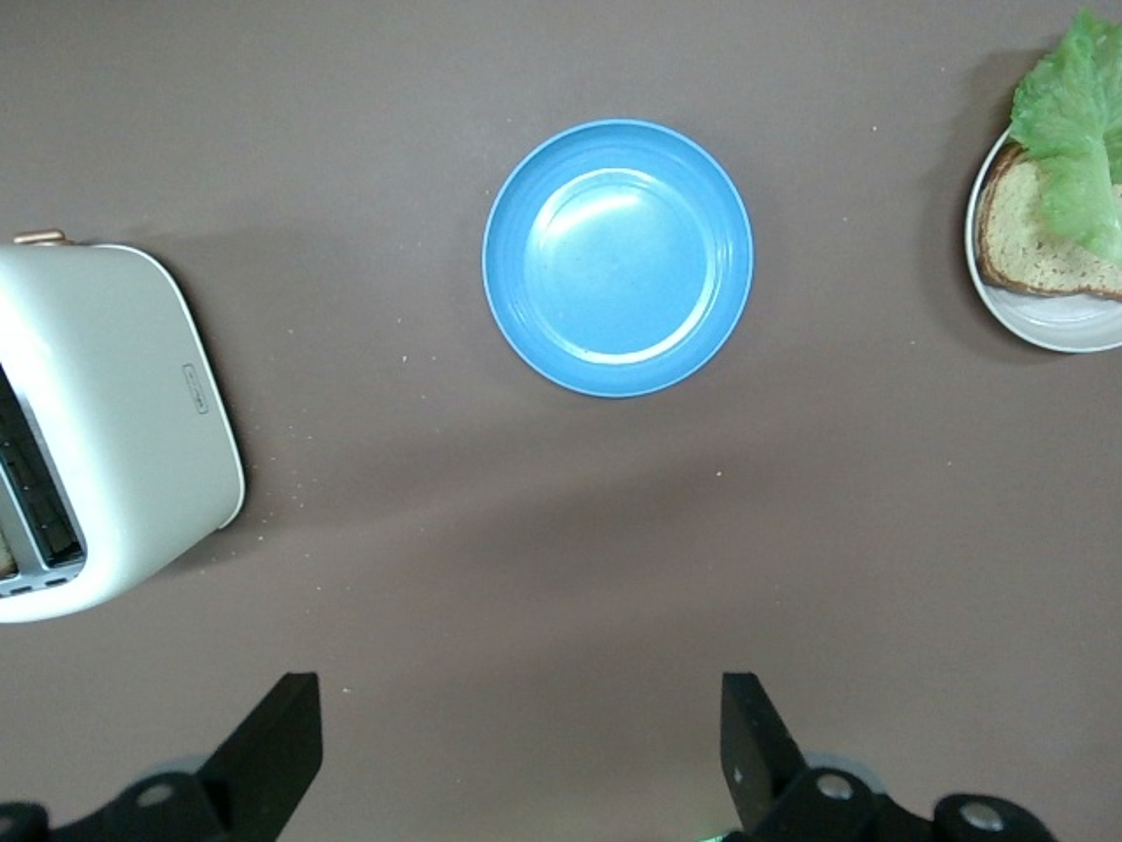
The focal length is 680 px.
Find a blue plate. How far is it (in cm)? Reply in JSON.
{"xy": [617, 241], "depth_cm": 51.0}
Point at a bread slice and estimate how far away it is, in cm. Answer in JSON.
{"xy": [1022, 258], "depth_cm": 49.8}
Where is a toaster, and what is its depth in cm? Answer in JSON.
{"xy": [123, 472], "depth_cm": 40.5}
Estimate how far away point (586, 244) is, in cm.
51.0
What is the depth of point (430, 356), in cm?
53.6
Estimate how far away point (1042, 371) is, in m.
0.54
